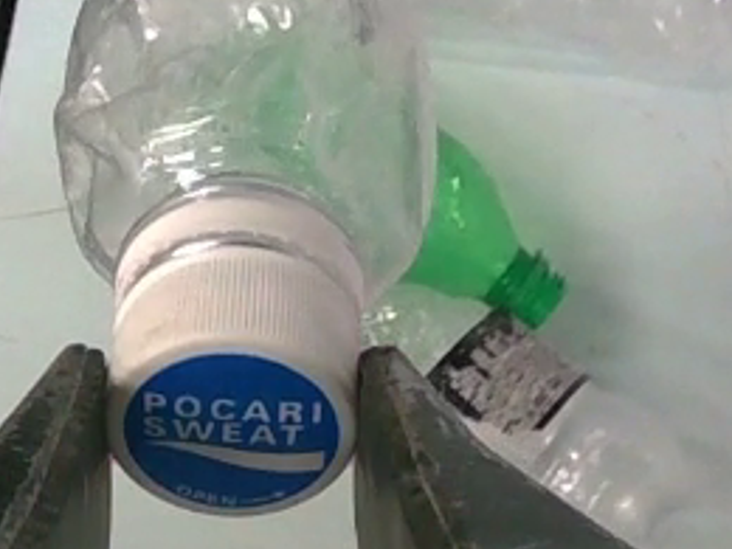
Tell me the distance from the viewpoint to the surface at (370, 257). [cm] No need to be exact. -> ~16 cm.
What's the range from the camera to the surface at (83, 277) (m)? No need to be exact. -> ~0.46 m.
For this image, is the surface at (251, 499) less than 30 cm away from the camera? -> Yes.
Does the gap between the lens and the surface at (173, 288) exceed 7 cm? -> Yes.
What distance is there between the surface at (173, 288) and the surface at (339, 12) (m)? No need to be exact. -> ~0.07 m.
